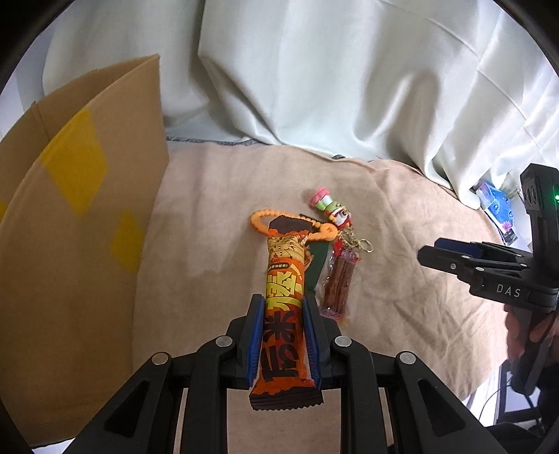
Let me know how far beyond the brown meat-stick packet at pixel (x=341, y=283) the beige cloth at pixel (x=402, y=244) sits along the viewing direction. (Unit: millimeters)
44
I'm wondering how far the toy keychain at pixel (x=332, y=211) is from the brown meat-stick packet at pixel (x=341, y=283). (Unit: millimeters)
88
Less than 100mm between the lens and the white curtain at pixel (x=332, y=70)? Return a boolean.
False
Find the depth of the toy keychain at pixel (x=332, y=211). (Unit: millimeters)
257
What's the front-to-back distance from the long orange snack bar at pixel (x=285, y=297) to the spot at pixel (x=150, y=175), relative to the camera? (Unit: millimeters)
97
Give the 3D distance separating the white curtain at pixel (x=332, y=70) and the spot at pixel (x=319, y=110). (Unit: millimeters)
72
